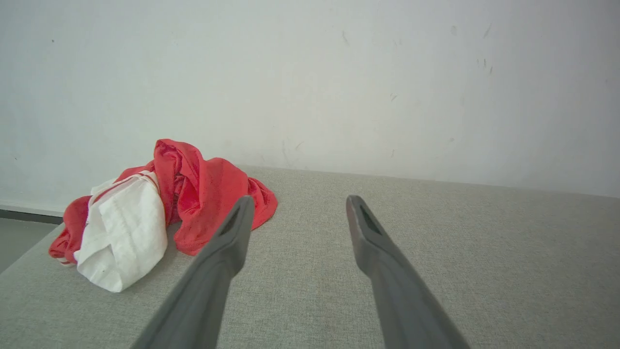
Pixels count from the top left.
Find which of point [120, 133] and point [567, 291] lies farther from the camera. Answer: point [120, 133]
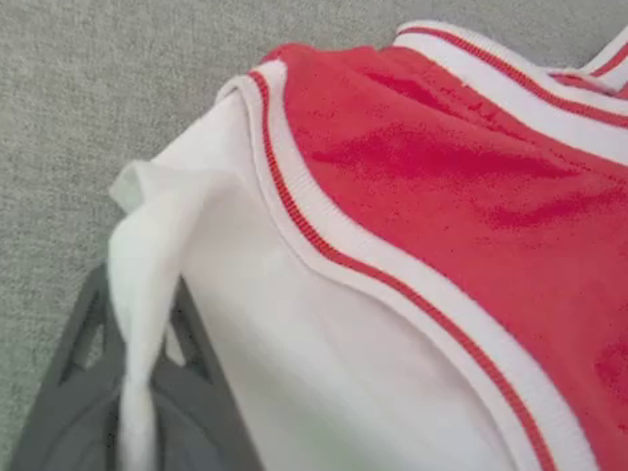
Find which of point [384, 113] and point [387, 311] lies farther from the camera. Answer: point [384, 113]
